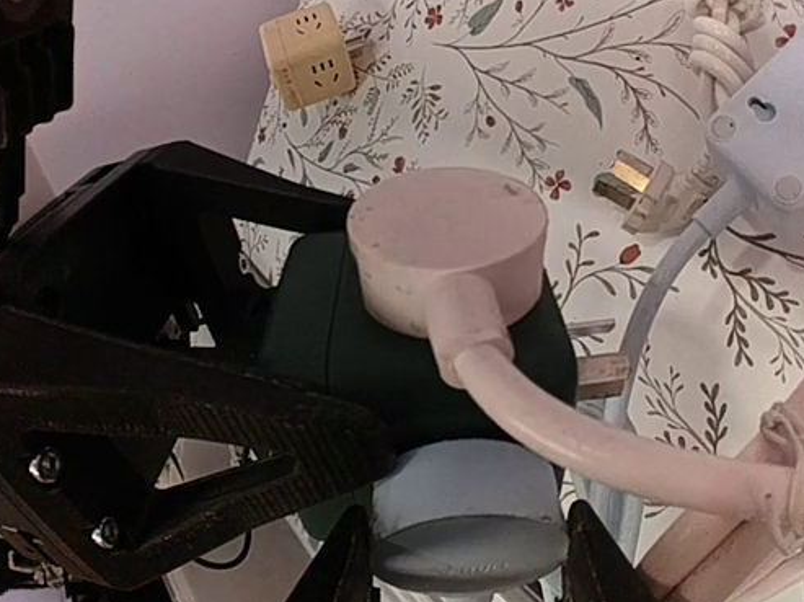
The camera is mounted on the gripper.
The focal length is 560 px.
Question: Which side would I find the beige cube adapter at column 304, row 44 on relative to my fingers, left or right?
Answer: Left.

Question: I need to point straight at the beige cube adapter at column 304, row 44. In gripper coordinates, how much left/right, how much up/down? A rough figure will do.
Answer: 0.11 m left, 0.06 m up.

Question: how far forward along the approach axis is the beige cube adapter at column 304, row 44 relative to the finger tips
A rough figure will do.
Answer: 0.33 m.

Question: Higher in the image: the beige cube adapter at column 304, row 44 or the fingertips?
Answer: The beige cube adapter at column 304, row 44.

